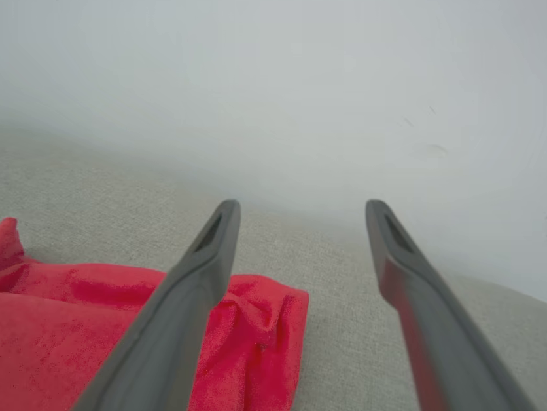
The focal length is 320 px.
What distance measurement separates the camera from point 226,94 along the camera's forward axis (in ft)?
1.670

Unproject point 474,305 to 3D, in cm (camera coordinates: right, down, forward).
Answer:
(20.3, 10.1, 31.0)

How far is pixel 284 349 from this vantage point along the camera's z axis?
0.652 feet

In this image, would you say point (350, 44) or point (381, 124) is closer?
point (350, 44)

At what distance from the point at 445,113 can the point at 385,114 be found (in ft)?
0.265

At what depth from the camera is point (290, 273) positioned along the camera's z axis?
1.005ft

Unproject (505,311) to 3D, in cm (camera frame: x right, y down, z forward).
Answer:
(23.7, 10.9, 30.9)

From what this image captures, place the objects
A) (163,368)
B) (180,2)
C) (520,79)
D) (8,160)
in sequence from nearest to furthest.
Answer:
(163,368) < (520,79) < (8,160) < (180,2)

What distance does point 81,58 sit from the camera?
56.9cm

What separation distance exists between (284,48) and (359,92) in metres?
0.122

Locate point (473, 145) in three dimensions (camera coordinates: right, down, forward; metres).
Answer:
(0.277, -0.084, 0.418)

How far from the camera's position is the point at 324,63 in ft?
1.417

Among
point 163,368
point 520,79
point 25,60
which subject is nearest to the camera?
point 163,368

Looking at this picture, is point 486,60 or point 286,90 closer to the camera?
point 486,60

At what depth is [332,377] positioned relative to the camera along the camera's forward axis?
0.230 meters

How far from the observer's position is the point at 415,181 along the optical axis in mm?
476

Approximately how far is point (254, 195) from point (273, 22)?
291 mm

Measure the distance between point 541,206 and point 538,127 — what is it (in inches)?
4.85

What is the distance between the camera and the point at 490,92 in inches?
14.86

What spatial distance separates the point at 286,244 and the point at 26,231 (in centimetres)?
24.4

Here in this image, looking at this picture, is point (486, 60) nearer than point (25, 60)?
Yes

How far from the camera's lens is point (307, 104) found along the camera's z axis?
472 millimetres

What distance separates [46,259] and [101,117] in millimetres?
427
